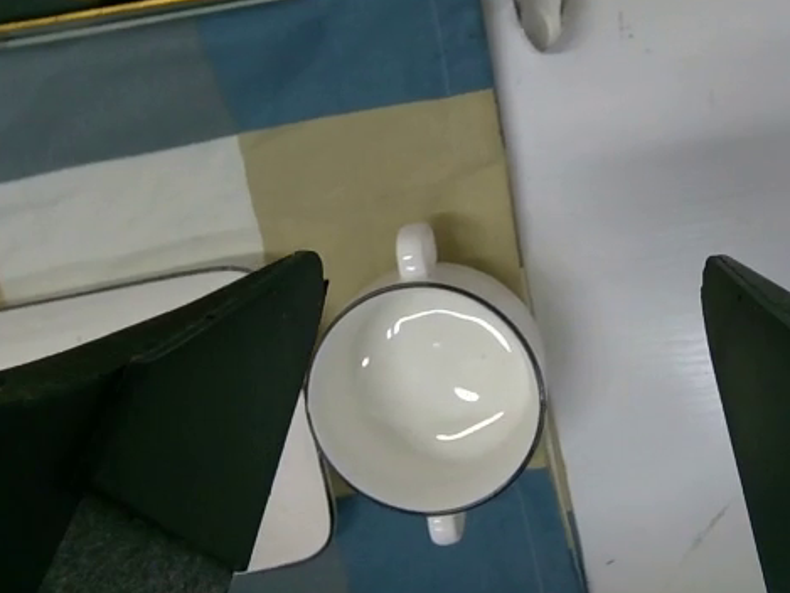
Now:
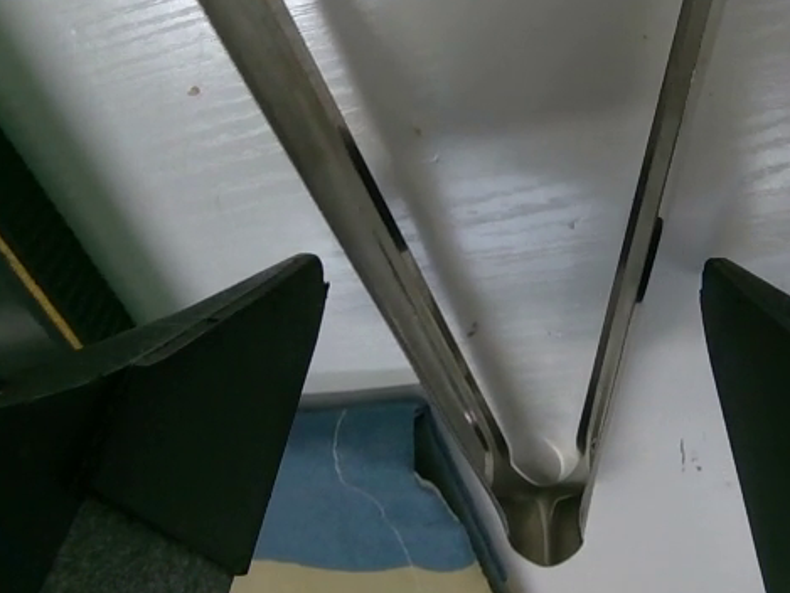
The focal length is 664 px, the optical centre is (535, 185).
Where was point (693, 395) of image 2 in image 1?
out of view
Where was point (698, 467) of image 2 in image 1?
[628, 33]
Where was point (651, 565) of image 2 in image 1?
[600, 131]
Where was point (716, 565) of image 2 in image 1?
[642, 130]
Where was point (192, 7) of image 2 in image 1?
out of view
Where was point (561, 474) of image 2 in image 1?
[548, 38]
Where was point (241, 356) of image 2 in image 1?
on the gripper
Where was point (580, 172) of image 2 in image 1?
out of view
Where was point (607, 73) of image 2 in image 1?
out of view
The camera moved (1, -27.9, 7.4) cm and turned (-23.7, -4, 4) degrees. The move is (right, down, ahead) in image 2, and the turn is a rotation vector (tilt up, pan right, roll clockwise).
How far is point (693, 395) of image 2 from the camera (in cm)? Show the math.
Match in image 1: out of view, so can't triangulate
Depth ≈ 17.2 cm
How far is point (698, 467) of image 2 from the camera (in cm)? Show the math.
Match in image 1: (628, 33)
Lens distortion: small
Without the rotation = (628, 33) rotated by (23.7, 4, -4) degrees = (678, -323)
Parallax in y = -323 - 467 = -790 px
Pixels from centre = -323 - 185 = -508 px
Depth = (focal length × move down - pixels from centre × move ahead) / parallax = (664 × (-27.9) - (-508) × 7.4) / (-790) = (-18525.6 - (-3759.2)) / (-790) = -14766.4 / (-790) = 18.7 cm
